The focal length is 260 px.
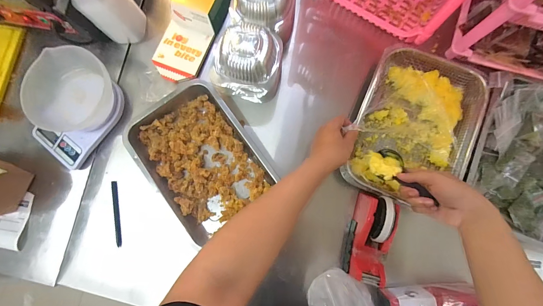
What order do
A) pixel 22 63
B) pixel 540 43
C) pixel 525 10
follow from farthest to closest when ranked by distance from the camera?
pixel 22 63 > pixel 540 43 > pixel 525 10

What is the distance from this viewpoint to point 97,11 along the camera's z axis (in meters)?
0.511

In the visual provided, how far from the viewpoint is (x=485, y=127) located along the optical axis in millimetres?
499

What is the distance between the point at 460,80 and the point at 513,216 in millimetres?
284

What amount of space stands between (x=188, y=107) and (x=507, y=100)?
62.2 cm

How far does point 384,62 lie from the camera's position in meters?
0.516

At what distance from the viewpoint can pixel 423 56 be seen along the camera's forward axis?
1.689ft

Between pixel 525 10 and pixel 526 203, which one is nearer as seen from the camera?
pixel 525 10

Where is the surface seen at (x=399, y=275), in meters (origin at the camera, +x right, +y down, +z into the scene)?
(0.334, 0.319, 0.681)

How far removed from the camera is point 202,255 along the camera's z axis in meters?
0.271

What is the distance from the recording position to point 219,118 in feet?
1.854

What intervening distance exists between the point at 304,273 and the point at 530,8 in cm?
59.8

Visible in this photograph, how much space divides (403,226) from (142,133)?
2.218ft

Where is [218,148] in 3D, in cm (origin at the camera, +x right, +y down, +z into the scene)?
(-11.4, -0.9, 55.7)

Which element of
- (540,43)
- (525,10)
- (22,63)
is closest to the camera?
(525,10)

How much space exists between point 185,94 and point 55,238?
19.87 inches

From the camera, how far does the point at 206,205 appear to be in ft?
1.789

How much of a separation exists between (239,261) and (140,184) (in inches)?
17.36

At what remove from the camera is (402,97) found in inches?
21.64

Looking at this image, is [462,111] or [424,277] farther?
[424,277]

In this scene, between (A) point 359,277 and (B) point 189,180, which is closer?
(A) point 359,277

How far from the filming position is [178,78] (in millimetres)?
577

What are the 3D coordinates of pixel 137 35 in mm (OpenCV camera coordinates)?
(-306, -267, 595)
